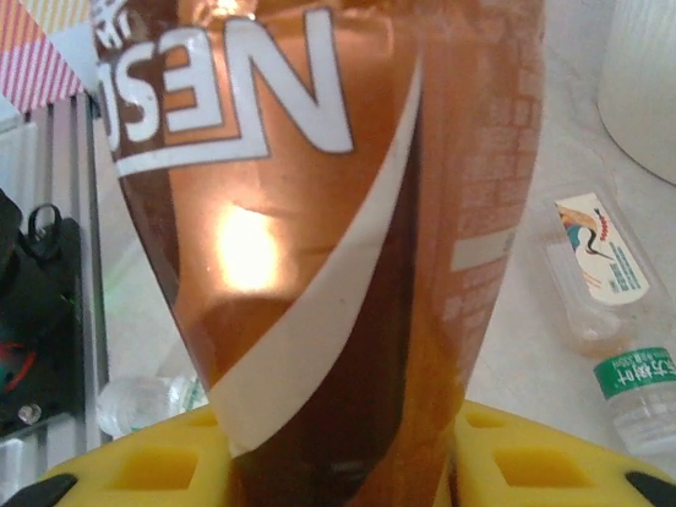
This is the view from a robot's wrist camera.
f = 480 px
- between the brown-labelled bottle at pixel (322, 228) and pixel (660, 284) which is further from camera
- pixel (660, 284)
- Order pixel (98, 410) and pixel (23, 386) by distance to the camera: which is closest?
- pixel (98, 410)
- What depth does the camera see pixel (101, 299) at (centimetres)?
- 41.8 cm
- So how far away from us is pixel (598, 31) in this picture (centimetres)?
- 47.0 cm
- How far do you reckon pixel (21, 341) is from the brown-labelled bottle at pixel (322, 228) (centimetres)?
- 41.5 cm
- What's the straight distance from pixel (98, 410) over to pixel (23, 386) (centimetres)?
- 9.8 cm
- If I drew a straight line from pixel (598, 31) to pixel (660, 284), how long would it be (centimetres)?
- 29.0 cm
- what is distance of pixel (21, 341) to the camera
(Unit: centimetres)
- 37.7 cm
